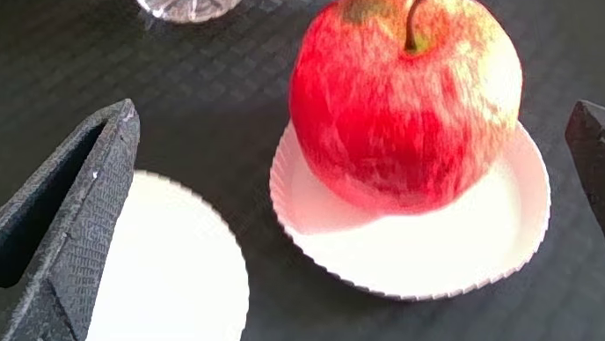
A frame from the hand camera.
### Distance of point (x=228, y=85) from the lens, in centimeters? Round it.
approx. 26 centimeters

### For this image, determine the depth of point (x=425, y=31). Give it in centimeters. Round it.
approx. 18 centimeters

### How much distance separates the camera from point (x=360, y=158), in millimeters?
approx. 178 millimeters

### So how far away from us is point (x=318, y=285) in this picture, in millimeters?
approx. 206 millimeters

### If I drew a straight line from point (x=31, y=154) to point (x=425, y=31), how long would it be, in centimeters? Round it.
approx. 17 centimeters

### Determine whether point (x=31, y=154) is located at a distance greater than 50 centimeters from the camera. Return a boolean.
false

